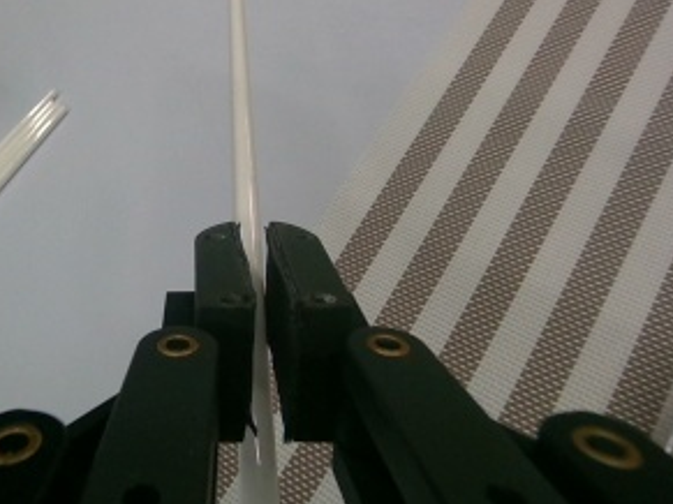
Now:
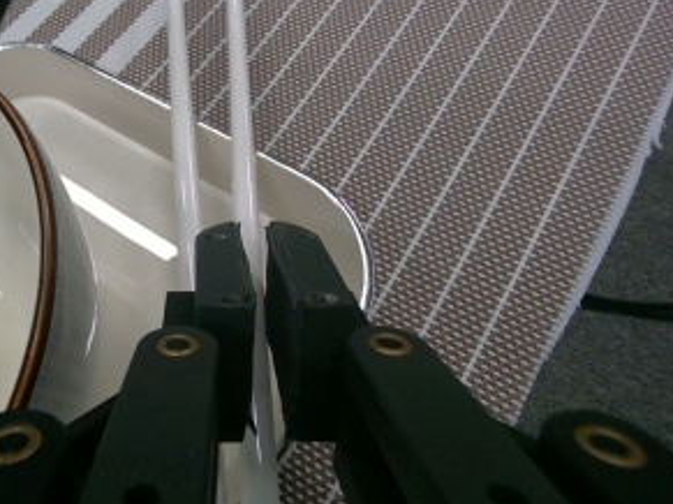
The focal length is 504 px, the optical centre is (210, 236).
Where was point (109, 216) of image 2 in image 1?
out of view
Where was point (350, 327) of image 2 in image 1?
on the gripper
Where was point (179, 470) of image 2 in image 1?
on the gripper
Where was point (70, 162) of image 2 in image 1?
out of view
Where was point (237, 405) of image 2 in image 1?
on the gripper
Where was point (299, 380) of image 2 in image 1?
on the gripper
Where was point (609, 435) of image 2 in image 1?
on the gripper
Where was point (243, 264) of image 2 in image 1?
on the gripper
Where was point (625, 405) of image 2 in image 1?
out of view
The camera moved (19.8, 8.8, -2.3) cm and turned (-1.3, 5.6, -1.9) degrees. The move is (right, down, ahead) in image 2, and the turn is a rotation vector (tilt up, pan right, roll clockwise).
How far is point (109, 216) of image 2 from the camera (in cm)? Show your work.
Match in image 1: out of view, so can't triangulate
Estimated depth: about 15.3 cm
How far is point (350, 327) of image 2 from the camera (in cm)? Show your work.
Match in image 1: it moves with the camera, so can't triangulate
Estimated depth: about 7.7 cm
